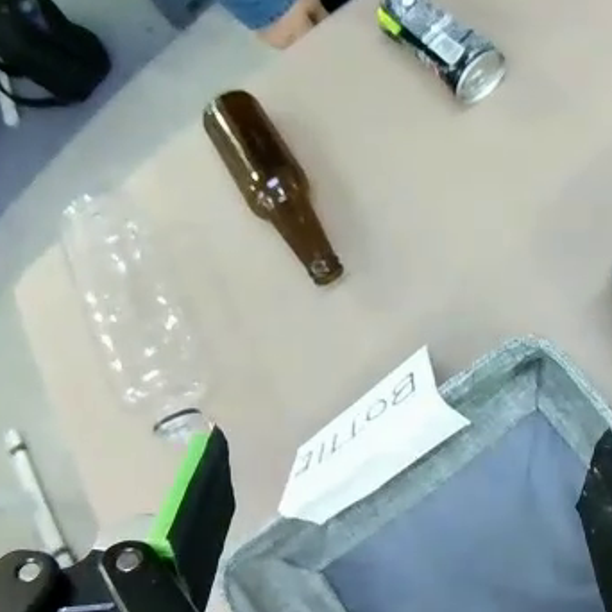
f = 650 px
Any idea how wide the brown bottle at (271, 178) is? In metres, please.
0.052m

